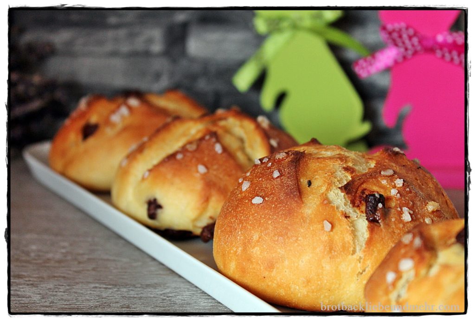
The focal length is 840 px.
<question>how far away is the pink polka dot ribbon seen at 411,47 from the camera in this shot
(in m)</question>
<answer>Its depth is about 0.499 m.</answer>
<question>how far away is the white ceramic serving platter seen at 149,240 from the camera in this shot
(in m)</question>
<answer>Its depth is about 0.384 m.</answer>
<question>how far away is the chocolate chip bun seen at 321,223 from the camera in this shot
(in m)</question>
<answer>Its depth is about 0.315 m.</answer>
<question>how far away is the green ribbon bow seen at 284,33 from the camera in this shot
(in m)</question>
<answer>Its depth is about 0.537 m.</answer>
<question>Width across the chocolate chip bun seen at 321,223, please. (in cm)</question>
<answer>I'd say 9.0 cm.</answer>
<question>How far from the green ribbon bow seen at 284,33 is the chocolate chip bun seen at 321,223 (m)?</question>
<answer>~0.245 m</answer>
